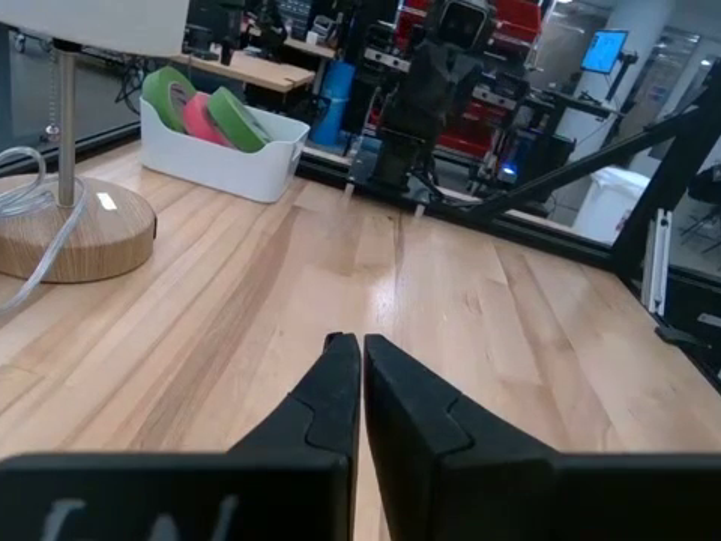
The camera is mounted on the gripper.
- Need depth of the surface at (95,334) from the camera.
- 31 centimeters
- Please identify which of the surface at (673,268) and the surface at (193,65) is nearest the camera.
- The surface at (673,268)
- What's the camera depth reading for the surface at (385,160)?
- 72 centimeters
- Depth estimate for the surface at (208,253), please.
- 45 centimeters
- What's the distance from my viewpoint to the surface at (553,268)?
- 70 centimeters
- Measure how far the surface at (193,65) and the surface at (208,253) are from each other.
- 170 centimeters
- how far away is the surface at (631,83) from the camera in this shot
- 482 centimeters
